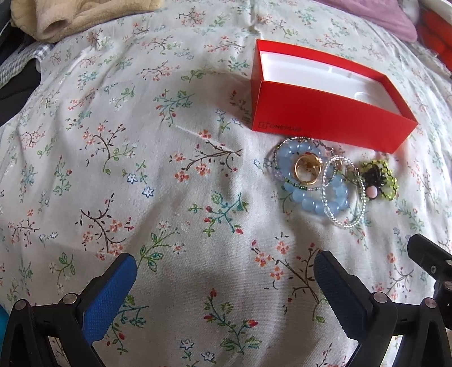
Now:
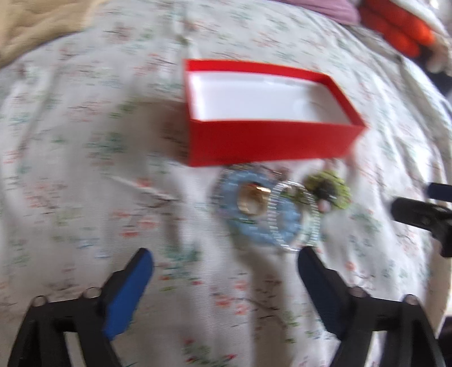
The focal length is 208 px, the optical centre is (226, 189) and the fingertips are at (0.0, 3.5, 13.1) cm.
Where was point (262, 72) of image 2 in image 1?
[325, 62]
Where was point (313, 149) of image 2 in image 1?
[367, 135]
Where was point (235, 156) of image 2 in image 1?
[295, 127]
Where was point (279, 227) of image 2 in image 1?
[328, 200]
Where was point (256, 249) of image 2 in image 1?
[303, 216]
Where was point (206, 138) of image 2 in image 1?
[271, 100]
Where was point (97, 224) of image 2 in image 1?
[151, 163]
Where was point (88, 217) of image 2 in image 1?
[143, 156]
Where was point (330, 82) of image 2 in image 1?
[387, 81]
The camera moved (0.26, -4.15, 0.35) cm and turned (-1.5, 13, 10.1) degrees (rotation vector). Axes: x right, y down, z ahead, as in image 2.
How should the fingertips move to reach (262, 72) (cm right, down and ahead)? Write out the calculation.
In image 1: (325, 62)
Lens distortion: too large to triangulate
Estimated depth ≈ 20.2 cm
Right of the camera ≈ 3.9 cm
Down from the camera ≈ -13.0 cm
From the fingertips = (right, down, depth) - fingertips = (3.9, -13.0, 20.2) - (0.0, 3.5, 13.1) = (3.9, -16.5, 7.1) cm
Between the fingers? no
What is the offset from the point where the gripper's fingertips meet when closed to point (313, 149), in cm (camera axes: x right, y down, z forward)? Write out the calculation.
In image 1: (367, 135)
Lens distortion: too large to triangulate
Estimated depth ≈ 19.7 cm
Right of the camera ≈ 8.9 cm
Down from the camera ≈ -4.2 cm
From the fingertips = (right, down, depth) - fingertips = (8.9, -4.2, 19.7) - (0.0, 3.5, 13.1) = (8.9, -7.7, 6.6) cm
Between the fingers? no
